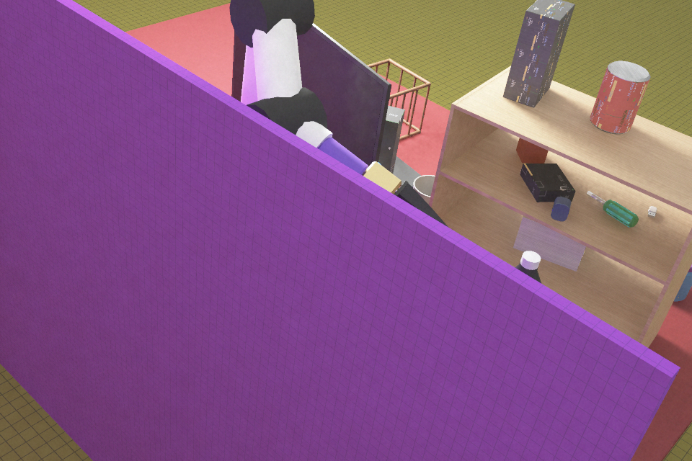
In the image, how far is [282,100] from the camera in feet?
4.098

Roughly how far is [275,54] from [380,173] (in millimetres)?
248

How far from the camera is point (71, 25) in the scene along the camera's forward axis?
1.293 metres

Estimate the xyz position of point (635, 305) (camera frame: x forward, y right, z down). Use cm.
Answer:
(154.2, 54.2, 14.0)

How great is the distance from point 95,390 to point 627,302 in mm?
1146

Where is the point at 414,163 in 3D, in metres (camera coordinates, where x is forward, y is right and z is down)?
(2.121, 0.175, -0.172)

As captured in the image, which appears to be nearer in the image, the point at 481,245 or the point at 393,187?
the point at 393,187

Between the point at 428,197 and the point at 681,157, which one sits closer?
the point at 681,157

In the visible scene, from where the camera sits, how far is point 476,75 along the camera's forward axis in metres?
4.014

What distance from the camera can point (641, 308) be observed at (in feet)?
5.038

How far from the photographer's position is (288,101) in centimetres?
124.8

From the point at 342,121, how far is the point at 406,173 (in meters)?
0.536

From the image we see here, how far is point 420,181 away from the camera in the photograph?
6.203 feet

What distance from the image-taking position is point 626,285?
1585 millimetres

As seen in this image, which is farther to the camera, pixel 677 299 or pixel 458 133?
pixel 677 299

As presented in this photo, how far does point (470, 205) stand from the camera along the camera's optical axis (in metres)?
1.735

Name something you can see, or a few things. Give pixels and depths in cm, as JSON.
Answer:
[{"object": "screwdriver", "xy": [617, 211], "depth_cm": 149.1}]

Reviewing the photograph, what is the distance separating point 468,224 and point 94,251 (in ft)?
2.423
